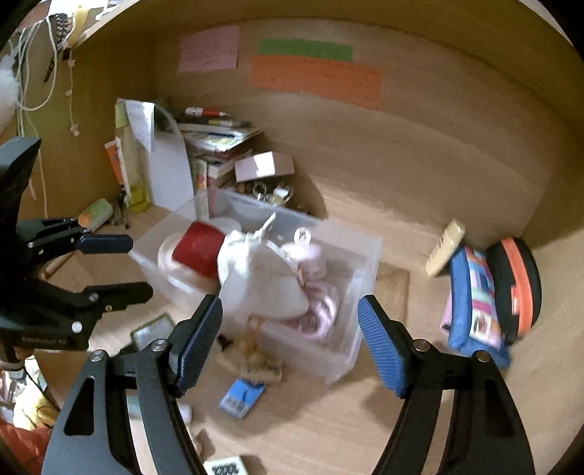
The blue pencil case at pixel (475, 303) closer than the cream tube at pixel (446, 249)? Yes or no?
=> yes
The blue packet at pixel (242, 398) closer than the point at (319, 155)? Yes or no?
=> yes
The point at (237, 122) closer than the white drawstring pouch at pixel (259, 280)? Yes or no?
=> no
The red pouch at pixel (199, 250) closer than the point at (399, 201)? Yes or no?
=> yes
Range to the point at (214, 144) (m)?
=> 0.299 m
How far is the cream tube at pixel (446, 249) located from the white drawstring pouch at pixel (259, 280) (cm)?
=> 28.1 cm
